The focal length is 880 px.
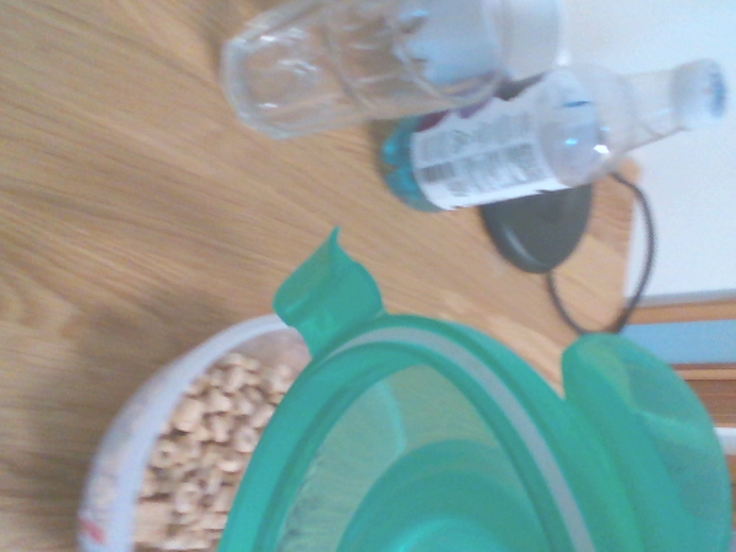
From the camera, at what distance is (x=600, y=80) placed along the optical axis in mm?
450

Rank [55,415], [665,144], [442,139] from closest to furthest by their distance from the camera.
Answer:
1. [55,415]
2. [442,139]
3. [665,144]

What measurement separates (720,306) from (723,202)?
0.269m

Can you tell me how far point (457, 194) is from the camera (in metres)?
0.519

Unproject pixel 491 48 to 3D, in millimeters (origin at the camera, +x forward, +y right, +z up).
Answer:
(413, 58, 107)

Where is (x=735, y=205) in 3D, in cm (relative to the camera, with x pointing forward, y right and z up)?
(87.7, 37.0, 7.2)

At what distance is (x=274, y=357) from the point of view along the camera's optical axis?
16.34 inches

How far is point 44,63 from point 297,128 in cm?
13.3

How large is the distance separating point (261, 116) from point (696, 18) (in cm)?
36.9

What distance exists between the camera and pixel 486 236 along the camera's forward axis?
24.64 inches

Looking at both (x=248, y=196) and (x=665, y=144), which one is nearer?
(x=248, y=196)

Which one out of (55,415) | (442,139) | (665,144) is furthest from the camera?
(665,144)

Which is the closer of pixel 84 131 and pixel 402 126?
pixel 84 131

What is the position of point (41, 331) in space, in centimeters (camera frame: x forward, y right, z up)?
(39.3, -14.3, -2.4)

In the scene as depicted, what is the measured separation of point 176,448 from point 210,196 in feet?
0.466

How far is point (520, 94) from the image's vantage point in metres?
0.471

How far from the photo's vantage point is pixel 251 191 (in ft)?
1.572

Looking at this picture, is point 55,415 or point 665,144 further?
point 665,144

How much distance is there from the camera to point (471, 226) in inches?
24.17

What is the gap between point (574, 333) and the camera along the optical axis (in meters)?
0.709

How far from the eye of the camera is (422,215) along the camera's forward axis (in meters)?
0.576

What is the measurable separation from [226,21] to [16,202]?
0.507ft

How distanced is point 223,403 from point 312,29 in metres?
0.187
